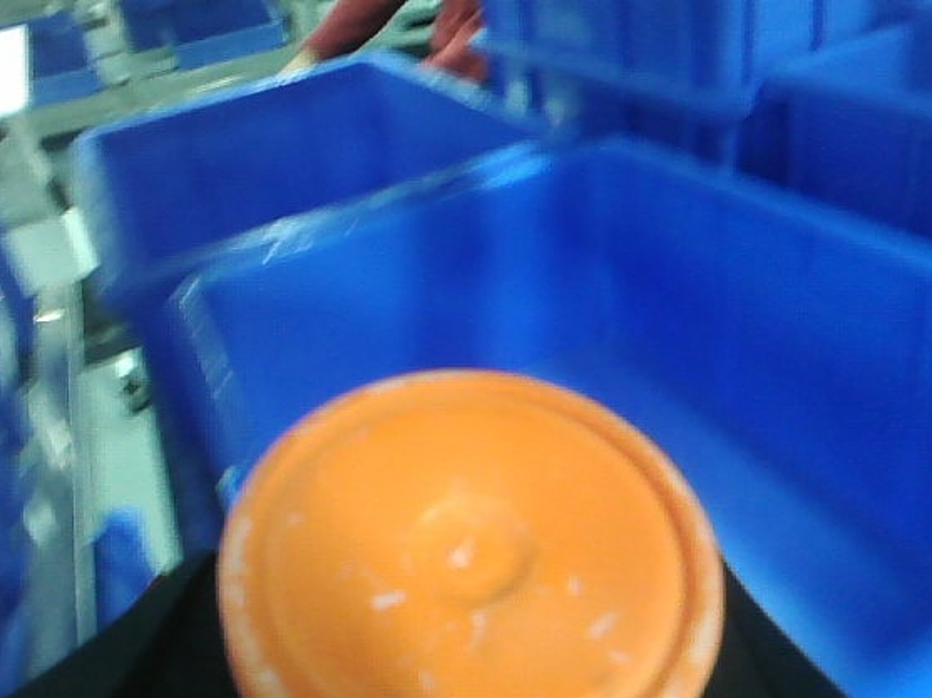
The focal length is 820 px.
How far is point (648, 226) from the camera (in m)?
0.571
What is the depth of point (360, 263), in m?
0.558
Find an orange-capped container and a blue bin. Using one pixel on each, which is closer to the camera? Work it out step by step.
Orange-capped container: at (472, 585), depth ≈ 8.1 cm
Blue bin: at (800, 350), depth ≈ 47.7 cm
Depths: 8.1 < 47.7
Closer: orange-capped container
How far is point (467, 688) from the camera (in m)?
0.074
